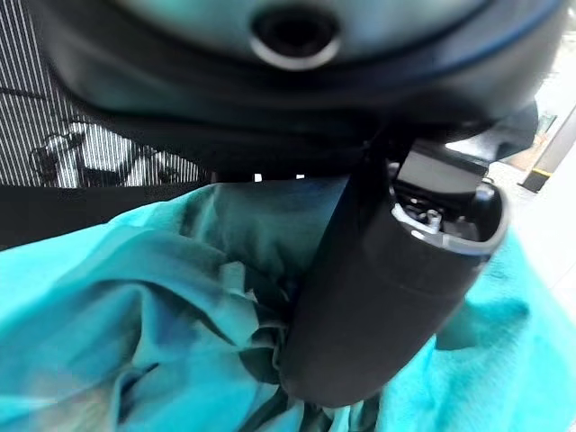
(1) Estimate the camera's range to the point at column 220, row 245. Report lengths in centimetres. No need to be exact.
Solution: roughly 9 cm
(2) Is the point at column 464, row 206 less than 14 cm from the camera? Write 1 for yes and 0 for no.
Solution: 1
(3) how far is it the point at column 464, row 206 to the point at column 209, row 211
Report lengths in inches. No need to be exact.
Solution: roughly 3 in
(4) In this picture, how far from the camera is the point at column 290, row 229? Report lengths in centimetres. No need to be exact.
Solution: roughly 9 cm
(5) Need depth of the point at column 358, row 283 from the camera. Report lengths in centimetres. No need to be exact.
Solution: roughly 7 cm
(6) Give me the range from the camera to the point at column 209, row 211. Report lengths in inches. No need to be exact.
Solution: roughly 4 in
